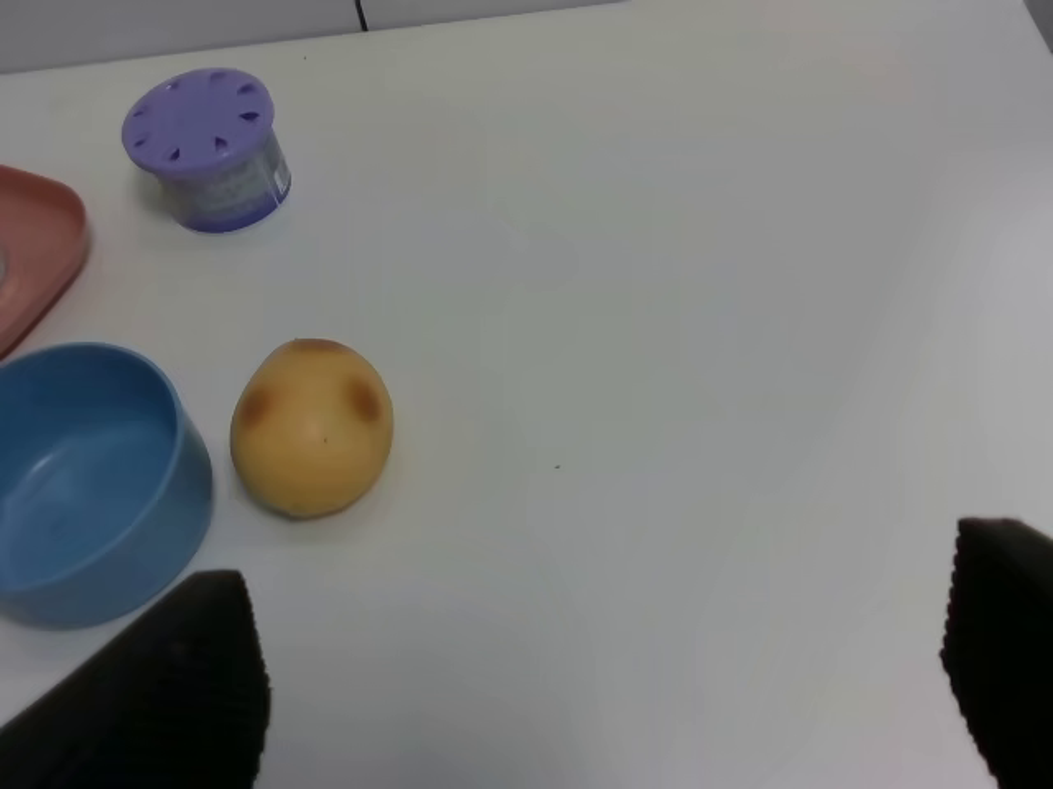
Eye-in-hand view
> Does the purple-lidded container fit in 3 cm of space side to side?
No
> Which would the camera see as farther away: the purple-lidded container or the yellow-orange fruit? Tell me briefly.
The purple-lidded container is more distant.
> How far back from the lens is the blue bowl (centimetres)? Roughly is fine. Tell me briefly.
Depth: 45 cm.
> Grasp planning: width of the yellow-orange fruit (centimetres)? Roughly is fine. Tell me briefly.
My estimate is 6 cm.
